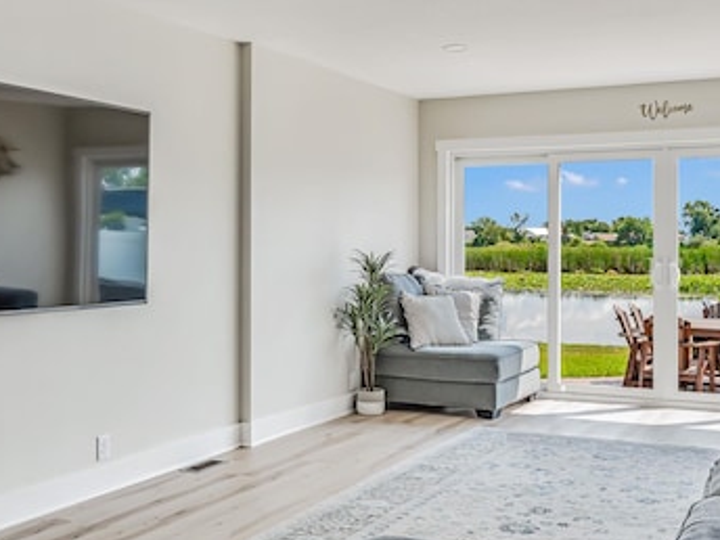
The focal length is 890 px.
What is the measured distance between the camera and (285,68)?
5744 millimetres

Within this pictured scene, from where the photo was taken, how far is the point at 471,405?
630cm

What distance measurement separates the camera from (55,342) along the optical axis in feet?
13.8

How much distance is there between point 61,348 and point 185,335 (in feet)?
2.94

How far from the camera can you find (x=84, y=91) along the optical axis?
436cm

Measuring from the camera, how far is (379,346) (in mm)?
6613

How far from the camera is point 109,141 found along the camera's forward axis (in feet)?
14.2

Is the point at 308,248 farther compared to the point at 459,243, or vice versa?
the point at 459,243

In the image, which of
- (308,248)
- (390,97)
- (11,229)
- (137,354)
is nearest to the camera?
(11,229)

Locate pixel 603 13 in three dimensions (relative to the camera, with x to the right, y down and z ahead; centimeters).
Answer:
(128, -135, 461)

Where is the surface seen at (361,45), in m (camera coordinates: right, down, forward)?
(0.01, -1.38, 5.45)

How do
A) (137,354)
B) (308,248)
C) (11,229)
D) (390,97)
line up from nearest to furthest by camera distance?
(11,229) → (137,354) → (308,248) → (390,97)

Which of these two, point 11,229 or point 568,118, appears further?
point 568,118

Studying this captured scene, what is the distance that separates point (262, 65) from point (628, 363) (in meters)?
3.67

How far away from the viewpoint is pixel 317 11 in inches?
183

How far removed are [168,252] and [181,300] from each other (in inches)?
11.3

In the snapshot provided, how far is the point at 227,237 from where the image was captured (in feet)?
17.6

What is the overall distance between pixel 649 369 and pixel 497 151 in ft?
7.02

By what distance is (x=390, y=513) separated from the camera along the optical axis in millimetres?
4025

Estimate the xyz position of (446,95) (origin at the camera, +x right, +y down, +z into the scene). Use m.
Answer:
(0.72, -1.45, 7.36)

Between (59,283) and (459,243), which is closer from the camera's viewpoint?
(59,283)

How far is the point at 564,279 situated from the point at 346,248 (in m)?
1.92

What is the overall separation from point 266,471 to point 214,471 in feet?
0.91
